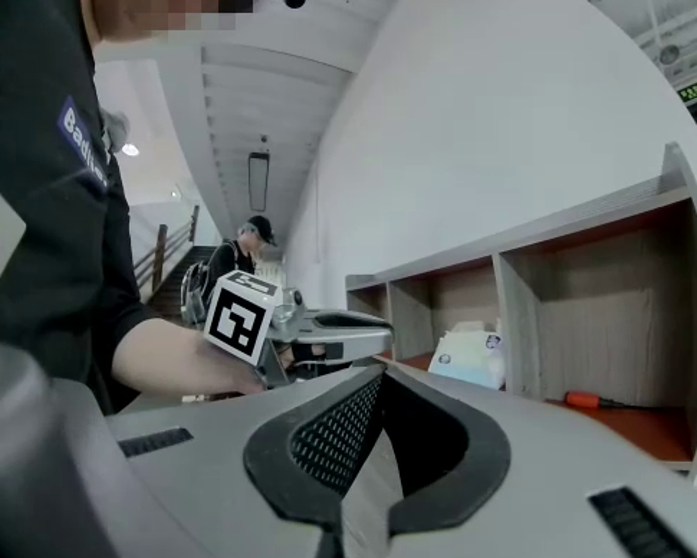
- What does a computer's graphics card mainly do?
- A graphics card mainly produces the images that a computer shows on its screen.
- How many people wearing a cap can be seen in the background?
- There is one person wearing a cap in the background.
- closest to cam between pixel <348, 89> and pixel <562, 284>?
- pixel <562, 284>
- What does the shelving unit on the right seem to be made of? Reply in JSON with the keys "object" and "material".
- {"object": "shelving unit", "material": "wood or wood-look board"}
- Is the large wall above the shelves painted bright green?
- No, it's white.
